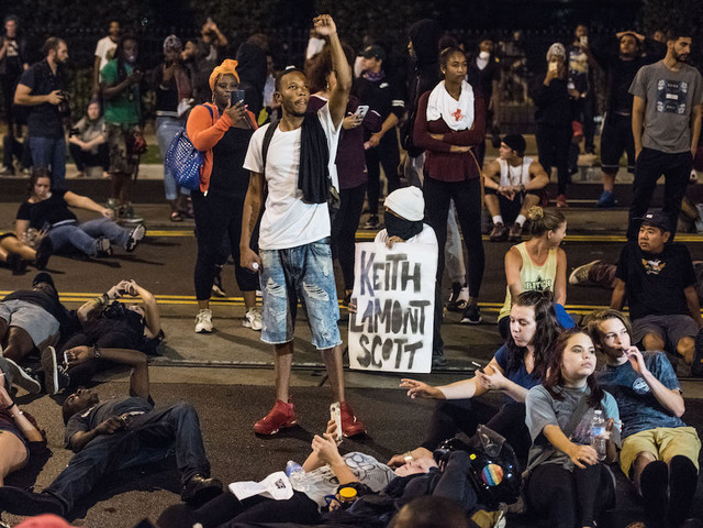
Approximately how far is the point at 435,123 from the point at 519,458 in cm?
318

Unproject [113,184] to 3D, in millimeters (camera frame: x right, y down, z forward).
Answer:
(-2820, -944, 13438)

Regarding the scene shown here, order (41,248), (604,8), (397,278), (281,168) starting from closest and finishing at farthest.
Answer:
1. (281,168)
2. (397,278)
3. (41,248)
4. (604,8)

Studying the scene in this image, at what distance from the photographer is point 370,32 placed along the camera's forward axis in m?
20.3

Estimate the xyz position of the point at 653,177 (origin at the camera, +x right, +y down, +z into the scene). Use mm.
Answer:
(2889, -826, 10859)

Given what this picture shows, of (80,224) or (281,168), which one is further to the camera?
(80,224)

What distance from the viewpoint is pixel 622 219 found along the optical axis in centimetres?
1359

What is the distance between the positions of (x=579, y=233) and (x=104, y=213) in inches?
207

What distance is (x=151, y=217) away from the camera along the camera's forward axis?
46.0 ft

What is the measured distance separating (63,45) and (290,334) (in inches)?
284

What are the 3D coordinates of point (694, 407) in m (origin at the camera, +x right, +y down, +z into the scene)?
(2.25, 0.94, 7.44)

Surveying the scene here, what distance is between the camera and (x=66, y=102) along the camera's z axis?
1314 cm

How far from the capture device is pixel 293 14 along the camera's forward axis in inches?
1142

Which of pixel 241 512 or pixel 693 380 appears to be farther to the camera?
pixel 693 380

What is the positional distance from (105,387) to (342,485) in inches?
107

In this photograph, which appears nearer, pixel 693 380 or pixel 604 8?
pixel 693 380

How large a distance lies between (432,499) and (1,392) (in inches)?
143

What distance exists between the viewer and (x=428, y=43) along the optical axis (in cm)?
907

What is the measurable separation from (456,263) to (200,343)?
2279mm

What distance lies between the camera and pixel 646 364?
22.0 ft

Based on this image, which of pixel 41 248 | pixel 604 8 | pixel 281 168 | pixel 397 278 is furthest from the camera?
pixel 604 8

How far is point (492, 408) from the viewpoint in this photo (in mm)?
6832

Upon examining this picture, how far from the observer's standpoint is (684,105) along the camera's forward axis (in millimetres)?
10664
